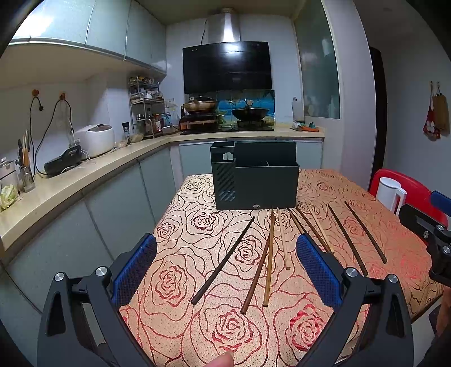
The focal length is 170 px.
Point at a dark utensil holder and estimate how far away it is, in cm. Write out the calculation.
Position in the image: (254, 175)
Endpoints: (213, 175), (298, 174)
Size in the image = √((298 − 213)² + (175 − 174)²) = 85 px
True size ≈ 20.6 cm
Depth = focal length × true size / size in the image = 170 × 20.6 / 85 = 41.2 cm
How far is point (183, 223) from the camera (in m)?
0.403
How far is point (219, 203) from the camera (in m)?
0.442
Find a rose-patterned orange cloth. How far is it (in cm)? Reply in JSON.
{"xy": [177, 333], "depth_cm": 15.8}
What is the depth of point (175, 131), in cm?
154.2
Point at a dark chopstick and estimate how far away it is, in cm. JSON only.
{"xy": [198, 296], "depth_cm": 21.3}
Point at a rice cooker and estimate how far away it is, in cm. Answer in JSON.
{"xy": [96, 138], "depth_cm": 82.2}
